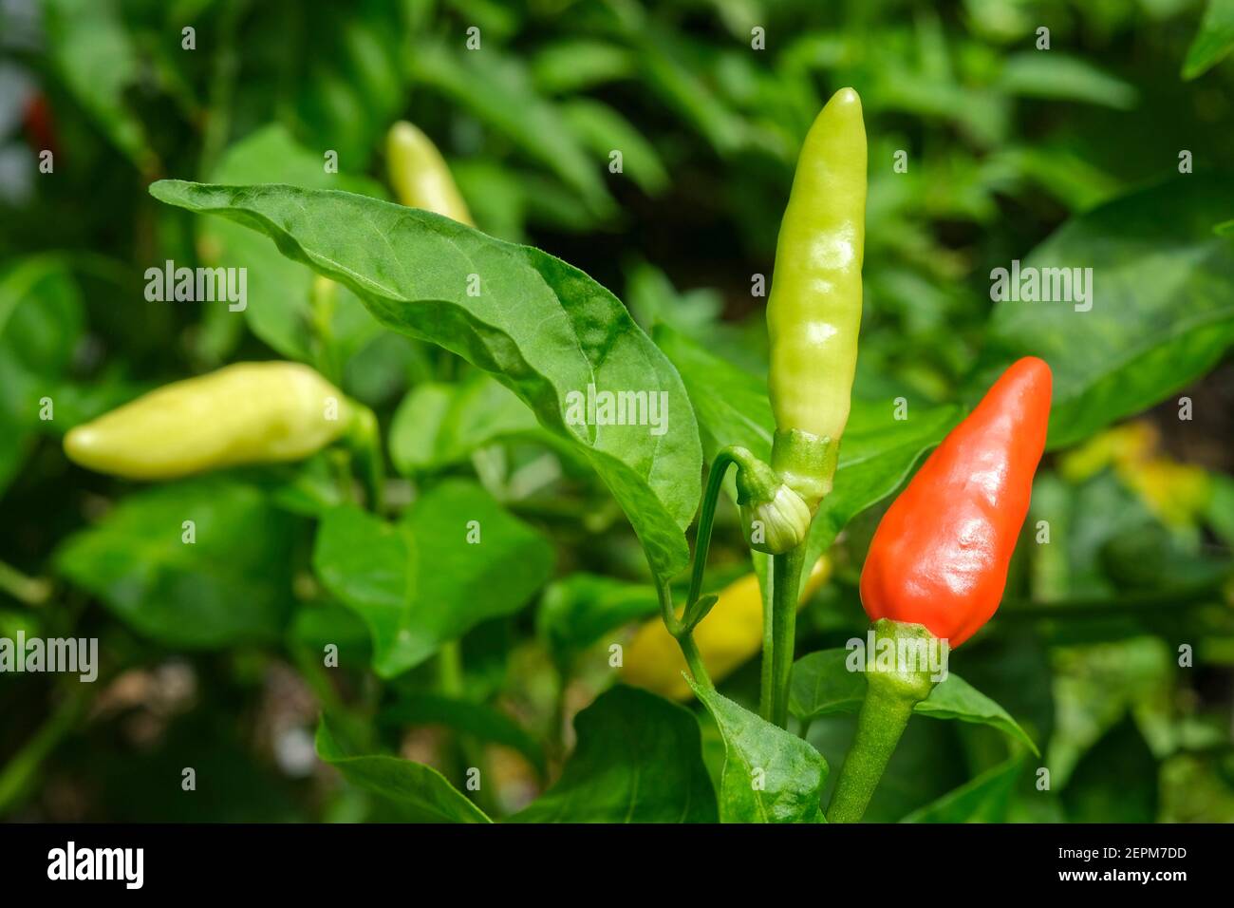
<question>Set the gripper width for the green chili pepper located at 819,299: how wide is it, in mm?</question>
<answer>About 8 mm.</answer>
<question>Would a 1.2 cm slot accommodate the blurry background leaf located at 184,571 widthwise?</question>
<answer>No.</answer>
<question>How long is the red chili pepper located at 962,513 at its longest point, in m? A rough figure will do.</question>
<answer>About 0.03 m.</answer>
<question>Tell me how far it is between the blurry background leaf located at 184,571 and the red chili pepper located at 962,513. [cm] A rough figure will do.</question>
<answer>About 13 cm.</answer>
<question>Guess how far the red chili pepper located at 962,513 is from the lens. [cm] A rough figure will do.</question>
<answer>About 17 cm.</answer>
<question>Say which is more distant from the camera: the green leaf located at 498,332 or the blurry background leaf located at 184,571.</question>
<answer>The blurry background leaf.</answer>
